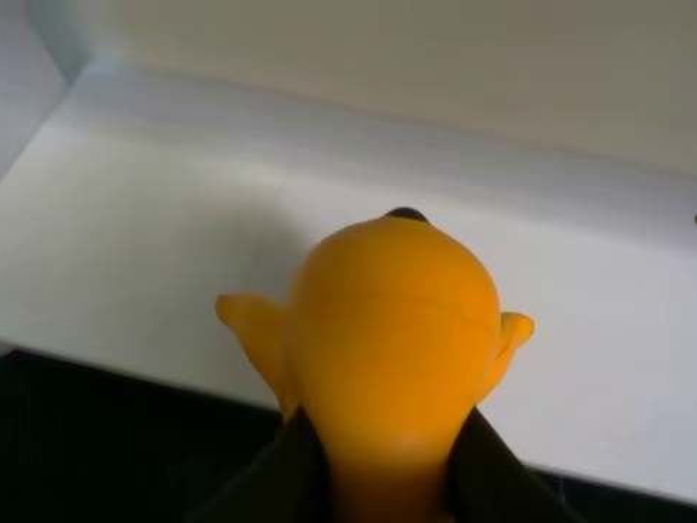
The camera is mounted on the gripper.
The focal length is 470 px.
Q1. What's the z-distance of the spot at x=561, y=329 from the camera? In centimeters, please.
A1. 24 centimeters.

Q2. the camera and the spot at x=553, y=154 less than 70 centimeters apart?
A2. Yes.

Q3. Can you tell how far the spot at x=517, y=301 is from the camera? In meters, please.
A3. 0.25 meters.

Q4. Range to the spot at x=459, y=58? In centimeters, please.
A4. 26 centimeters.

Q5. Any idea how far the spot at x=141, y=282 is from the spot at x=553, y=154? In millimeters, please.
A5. 261 millimeters.

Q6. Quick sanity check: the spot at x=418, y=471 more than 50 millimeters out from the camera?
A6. Yes.

